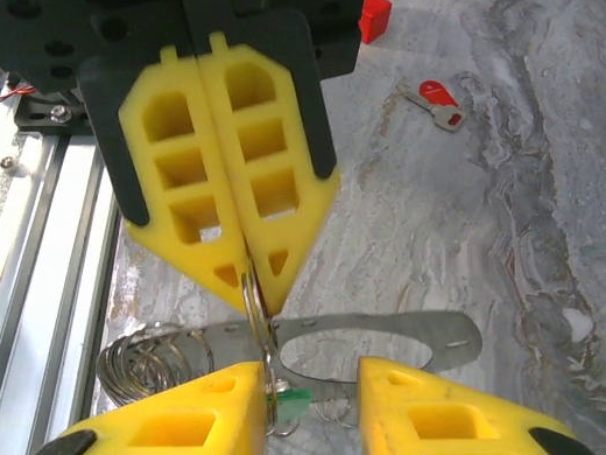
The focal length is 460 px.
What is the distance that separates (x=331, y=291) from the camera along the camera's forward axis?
0.288 meters

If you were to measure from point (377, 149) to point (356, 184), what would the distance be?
37mm

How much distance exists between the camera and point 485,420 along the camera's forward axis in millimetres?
67

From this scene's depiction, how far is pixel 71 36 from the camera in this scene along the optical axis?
10.9 centimetres

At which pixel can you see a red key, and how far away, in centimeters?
(436, 104), 36.5 centimeters

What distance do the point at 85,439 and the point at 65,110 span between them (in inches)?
12.74

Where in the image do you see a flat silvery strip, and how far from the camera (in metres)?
(399,337), 0.276 metres

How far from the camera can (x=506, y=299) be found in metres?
0.292

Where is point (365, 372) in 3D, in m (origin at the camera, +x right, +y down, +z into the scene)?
(0.011, 0.027, 0.084)

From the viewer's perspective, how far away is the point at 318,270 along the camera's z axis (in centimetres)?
29.5

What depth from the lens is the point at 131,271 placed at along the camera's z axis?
0.287 meters

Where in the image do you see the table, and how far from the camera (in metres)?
(550, 174), 0.342 metres

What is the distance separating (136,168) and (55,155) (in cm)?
27.0

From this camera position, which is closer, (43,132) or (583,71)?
(43,132)

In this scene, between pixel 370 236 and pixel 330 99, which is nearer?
pixel 370 236

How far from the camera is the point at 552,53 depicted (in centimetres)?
41.1

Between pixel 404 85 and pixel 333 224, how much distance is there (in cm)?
15.1

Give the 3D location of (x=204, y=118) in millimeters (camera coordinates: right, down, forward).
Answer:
(-22, -24, 100)

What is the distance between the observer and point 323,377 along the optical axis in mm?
263

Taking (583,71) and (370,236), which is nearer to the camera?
(370,236)
